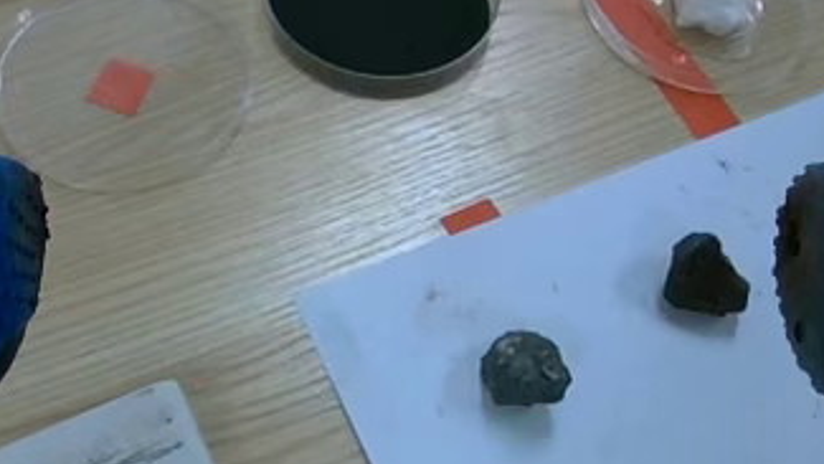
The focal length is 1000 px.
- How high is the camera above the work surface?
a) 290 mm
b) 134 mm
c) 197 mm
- a) 290 mm
